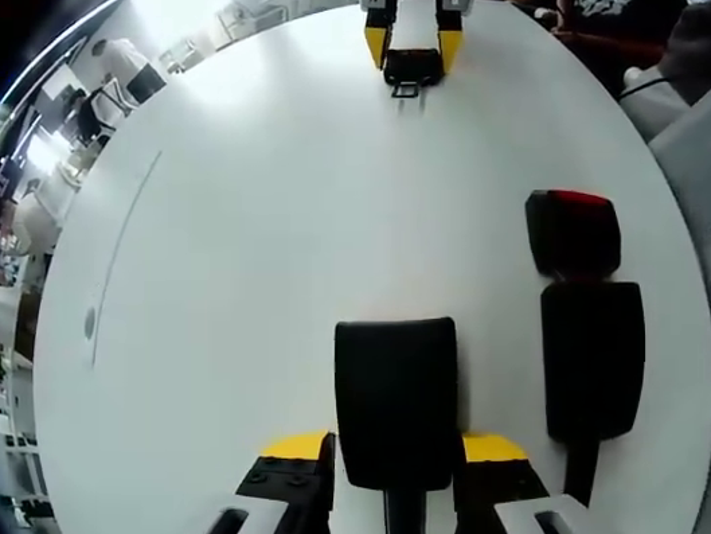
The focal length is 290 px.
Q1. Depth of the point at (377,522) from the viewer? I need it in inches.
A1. I'd estimate 4.0 in.

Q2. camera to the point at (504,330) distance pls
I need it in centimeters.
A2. Somewhere near 12.3 cm.

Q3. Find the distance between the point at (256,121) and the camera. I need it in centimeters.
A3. Depth: 24.3 cm.

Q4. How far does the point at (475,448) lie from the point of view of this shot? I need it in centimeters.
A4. It's about 7.5 cm away.

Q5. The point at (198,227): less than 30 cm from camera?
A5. Yes

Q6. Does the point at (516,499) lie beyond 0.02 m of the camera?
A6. Yes

